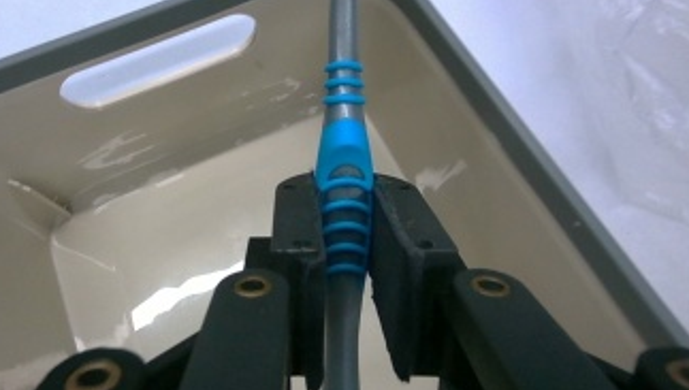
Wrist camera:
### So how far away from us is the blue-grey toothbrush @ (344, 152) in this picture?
~10.2 cm

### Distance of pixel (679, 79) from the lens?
~26.8 cm

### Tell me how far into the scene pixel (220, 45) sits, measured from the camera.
~26.1 cm

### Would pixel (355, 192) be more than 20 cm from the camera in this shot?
no

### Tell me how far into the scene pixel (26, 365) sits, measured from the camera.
~16.0 cm

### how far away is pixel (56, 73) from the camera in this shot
~16.1 cm

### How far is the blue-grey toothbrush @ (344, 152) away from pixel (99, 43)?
~11.6 cm

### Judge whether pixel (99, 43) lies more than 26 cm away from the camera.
no

